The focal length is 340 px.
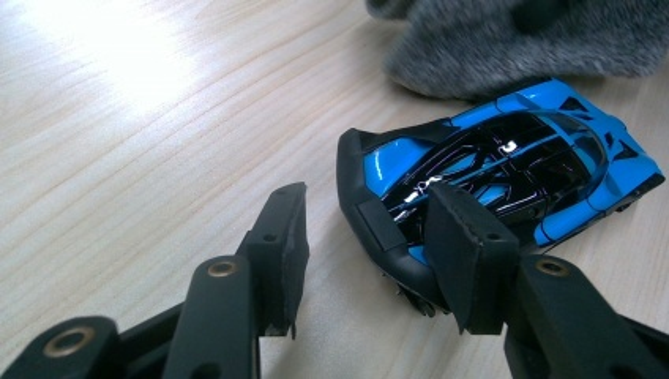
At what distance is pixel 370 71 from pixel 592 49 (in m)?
0.111

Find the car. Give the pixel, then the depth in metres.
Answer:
(504,158), 0.116 metres

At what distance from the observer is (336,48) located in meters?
0.199

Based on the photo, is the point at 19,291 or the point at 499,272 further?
the point at 19,291

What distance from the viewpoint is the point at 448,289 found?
8.0 centimetres

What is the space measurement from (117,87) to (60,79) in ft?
0.089

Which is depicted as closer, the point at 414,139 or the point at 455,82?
the point at 414,139

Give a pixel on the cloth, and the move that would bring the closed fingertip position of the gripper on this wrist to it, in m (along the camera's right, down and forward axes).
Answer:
(513, 40), offset (0.078, -0.081, 0.054)

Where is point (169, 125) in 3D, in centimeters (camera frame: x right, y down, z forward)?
(-7.6, -2.9, 15.6)

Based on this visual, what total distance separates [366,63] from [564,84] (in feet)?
0.322

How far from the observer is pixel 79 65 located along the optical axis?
17.0 cm

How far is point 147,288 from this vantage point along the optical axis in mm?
118

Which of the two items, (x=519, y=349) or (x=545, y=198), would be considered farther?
(x=545, y=198)

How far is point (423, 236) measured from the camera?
0.094 metres

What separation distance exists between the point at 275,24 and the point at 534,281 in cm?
19.7

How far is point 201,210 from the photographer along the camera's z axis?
136 mm

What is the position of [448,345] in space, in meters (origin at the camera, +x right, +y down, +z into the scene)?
(0.040, 0.054, 0.119)

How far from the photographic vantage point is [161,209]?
0.441ft

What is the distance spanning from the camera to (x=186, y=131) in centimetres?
15.6
